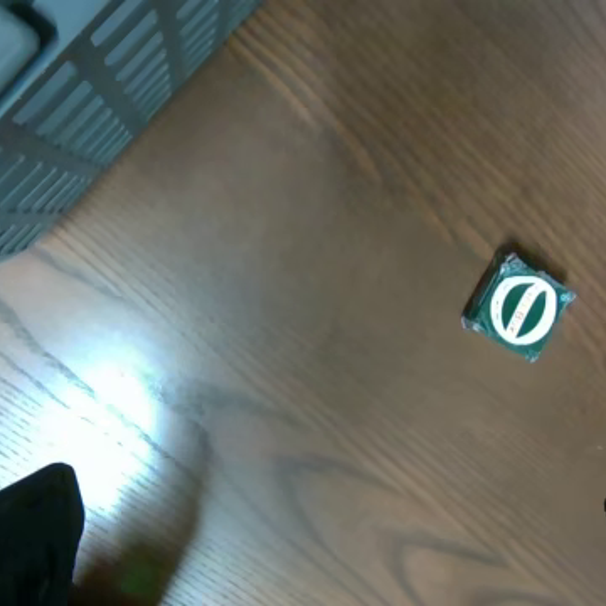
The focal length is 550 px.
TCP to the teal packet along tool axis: 30.0cm
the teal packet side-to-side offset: right: 13.4cm
